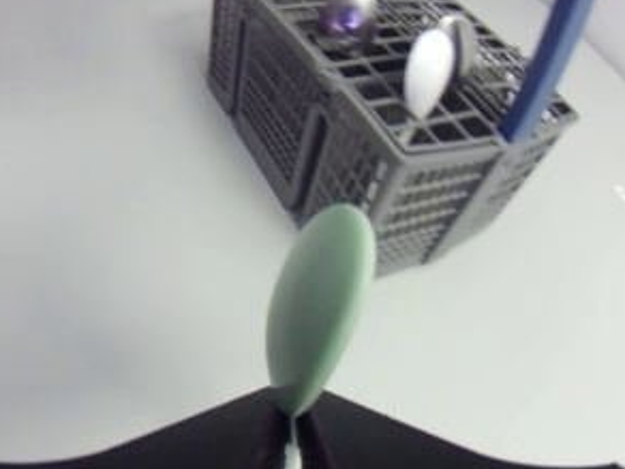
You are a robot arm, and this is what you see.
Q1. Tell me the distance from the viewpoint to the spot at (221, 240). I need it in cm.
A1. Roughly 29.7 cm.

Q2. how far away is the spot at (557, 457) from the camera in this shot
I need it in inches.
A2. Roughly 10.1 in.

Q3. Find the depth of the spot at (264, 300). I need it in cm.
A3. Roughly 28.0 cm.

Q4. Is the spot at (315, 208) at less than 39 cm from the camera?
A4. Yes.

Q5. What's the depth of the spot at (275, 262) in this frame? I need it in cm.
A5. Roughly 29.6 cm.

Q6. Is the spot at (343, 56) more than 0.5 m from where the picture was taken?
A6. No.

